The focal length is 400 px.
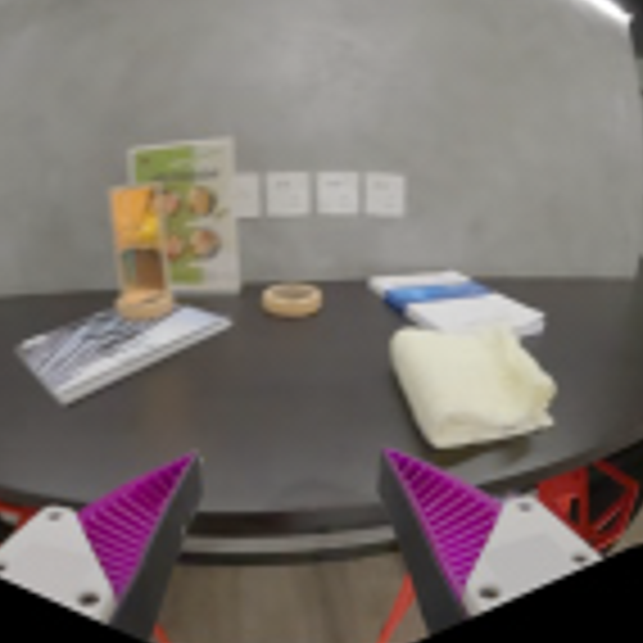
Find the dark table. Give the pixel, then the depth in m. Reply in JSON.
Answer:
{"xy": [273, 400], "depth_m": 0.448}

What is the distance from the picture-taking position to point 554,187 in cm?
85.5

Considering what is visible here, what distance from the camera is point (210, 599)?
3.427ft

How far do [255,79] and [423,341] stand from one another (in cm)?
60.5

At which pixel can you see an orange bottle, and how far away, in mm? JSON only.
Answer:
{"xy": [147, 237], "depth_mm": 596}

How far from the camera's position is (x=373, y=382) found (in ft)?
1.593

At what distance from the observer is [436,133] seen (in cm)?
77.2

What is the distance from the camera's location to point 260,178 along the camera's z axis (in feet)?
2.483

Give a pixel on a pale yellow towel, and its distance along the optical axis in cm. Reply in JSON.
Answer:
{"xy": [473, 382], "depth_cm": 41.2}

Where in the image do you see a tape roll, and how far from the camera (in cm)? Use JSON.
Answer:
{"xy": [296, 301], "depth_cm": 66.9}

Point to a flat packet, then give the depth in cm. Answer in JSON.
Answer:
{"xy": [119, 346], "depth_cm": 53.3}

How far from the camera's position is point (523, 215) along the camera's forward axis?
0.870m

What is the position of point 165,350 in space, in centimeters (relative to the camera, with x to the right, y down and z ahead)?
(-22.2, 4.4, 53.6)

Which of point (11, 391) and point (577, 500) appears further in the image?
point (577, 500)

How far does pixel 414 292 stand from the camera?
0.733 m

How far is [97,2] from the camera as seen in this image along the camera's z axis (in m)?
0.543

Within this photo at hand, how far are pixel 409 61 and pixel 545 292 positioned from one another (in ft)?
1.979

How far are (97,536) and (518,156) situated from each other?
1018 millimetres

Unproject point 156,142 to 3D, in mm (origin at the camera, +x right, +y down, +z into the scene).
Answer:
(-331, -365, 698)

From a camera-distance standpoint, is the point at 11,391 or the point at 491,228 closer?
the point at 11,391

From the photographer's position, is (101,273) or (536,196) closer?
(101,273)

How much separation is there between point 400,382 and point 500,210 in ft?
1.969

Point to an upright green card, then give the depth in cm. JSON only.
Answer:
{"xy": [187, 215], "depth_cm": 71.7}
